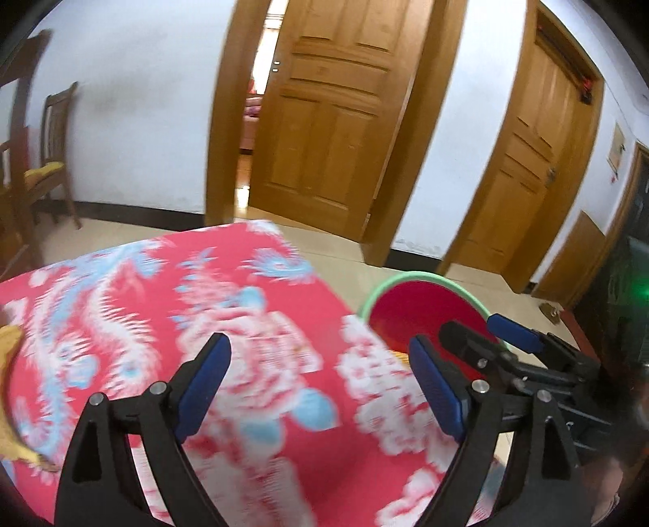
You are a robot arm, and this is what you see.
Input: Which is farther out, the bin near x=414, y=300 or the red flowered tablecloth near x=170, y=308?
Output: the bin
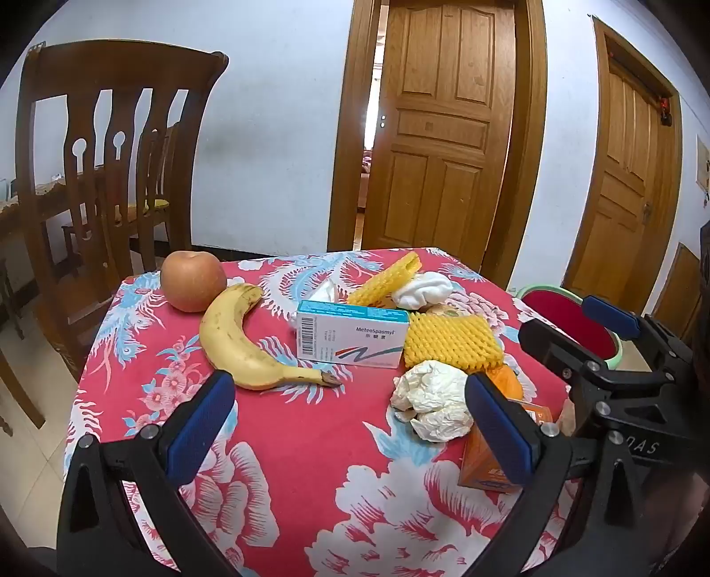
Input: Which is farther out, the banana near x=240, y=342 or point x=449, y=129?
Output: point x=449, y=129
